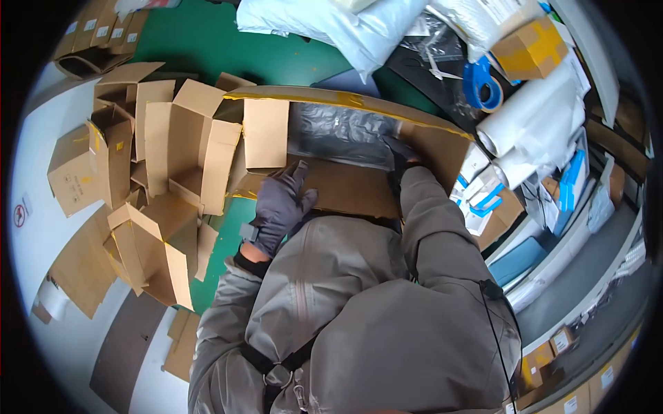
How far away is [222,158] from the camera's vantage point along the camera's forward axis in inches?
29.25

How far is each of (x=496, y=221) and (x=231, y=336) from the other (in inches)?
56.14

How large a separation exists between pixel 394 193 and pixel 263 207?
316mm

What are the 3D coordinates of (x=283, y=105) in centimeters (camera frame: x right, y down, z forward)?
(-13.6, -26.9, 48.2)

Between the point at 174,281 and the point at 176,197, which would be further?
the point at 176,197

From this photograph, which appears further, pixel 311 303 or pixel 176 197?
pixel 176 197

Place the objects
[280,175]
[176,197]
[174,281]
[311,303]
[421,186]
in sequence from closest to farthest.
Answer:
[311,303] → [421,186] → [280,175] → [174,281] → [176,197]

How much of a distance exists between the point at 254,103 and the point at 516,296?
5.600 ft

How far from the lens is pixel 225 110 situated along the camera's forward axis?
0.636 m

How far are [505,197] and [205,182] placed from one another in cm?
153.4

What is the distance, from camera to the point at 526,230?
3.420ft

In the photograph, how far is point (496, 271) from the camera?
3.817ft

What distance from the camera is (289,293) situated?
248 millimetres

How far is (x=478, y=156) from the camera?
0.836 meters

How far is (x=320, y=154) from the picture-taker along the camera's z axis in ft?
2.297

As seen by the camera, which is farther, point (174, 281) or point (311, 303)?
point (174, 281)

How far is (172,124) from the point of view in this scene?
0.826 m

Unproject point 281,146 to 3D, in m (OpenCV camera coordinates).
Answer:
(-0.147, -0.172, 0.536)

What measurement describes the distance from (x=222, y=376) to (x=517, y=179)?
2.512ft

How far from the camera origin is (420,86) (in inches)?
16.87

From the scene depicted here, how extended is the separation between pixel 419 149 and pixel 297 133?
42.5 cm

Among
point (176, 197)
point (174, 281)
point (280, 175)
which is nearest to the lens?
point (280, 175)

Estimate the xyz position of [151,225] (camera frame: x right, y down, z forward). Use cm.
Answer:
(-66.6, 5.3, 54.8)
